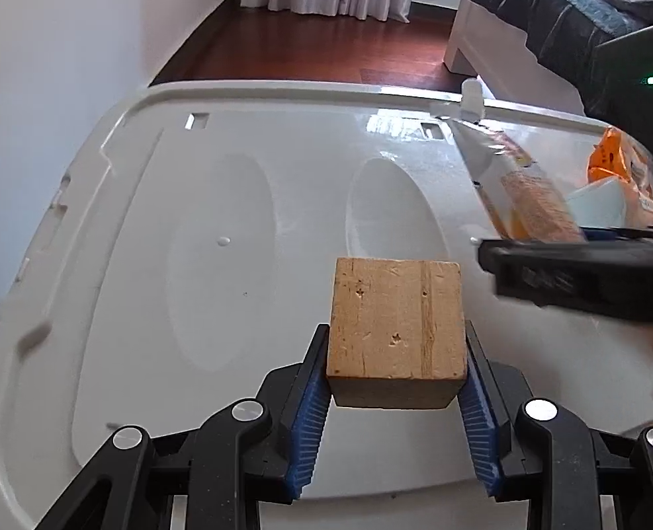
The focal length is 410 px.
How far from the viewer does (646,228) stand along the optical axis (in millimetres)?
269

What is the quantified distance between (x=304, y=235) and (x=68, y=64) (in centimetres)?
60.6

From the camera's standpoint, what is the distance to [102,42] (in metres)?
0.634

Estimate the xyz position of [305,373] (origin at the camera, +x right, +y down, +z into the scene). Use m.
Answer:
(-0.006, 0.026, 0.095)

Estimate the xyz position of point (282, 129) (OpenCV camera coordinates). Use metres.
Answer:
(-0.041, -0.118, 0.345)

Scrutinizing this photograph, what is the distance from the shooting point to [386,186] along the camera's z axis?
1.009 ft

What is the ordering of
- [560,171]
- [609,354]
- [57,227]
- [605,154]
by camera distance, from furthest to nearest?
[560,171]
[605,154]
[57,227]
[609,354]

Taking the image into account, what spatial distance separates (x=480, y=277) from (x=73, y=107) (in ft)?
2.340

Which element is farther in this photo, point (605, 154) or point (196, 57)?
point (196, 57)

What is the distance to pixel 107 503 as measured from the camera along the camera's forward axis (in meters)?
0.057

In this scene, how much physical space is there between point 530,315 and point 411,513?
146 millimetres

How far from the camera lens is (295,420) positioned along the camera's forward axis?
3.03 inches

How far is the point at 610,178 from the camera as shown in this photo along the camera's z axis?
0.251 m

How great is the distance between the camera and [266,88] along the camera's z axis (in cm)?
37.7

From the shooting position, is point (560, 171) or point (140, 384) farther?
point (560, 171)

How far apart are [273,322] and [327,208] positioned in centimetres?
10.0

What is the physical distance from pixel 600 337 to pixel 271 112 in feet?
1.099

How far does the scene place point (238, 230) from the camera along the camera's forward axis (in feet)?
0.874

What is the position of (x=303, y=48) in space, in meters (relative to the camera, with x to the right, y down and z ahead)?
(-0.112, -0.799, 1.367)

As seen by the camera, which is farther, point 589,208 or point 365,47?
point 365,47

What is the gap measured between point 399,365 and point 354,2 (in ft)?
6.377

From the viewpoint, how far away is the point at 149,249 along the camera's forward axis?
9.79 inches

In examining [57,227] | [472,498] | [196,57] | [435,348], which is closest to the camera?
[435,348]
